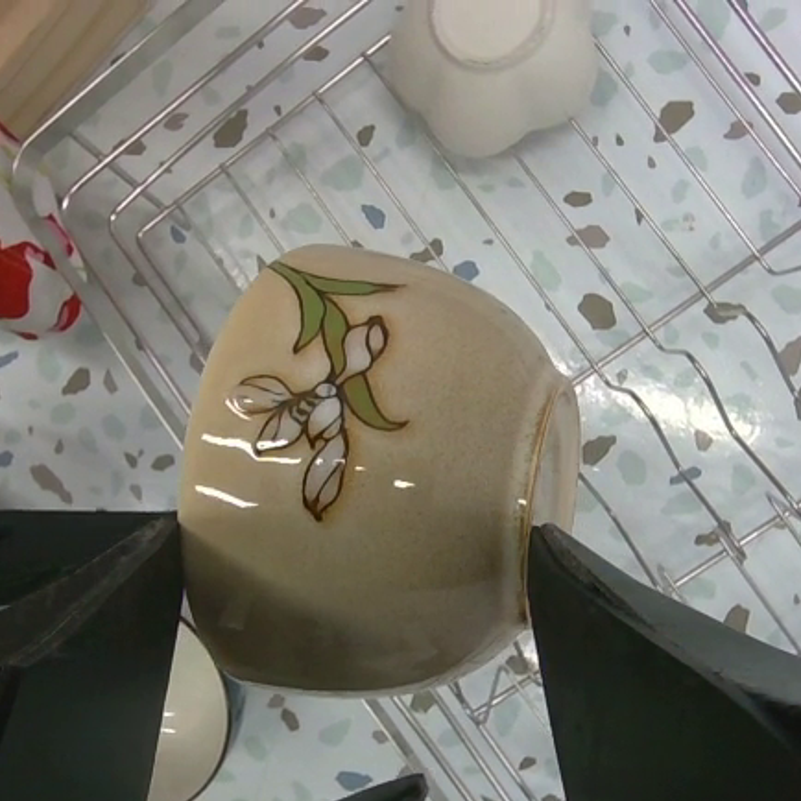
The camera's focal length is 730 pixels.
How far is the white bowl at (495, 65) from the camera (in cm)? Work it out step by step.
Real size ≈ 9.6 cm
Opposite edges: (388, 79), (595, 79)
Size in pixels = 595 - 388 = 207 px
Distance = focal length · real size / size in pixels = 730 · 9.6 / 207 = 33.9 cm
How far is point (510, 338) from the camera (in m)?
0.140
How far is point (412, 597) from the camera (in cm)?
13.1
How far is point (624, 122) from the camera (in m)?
0.366
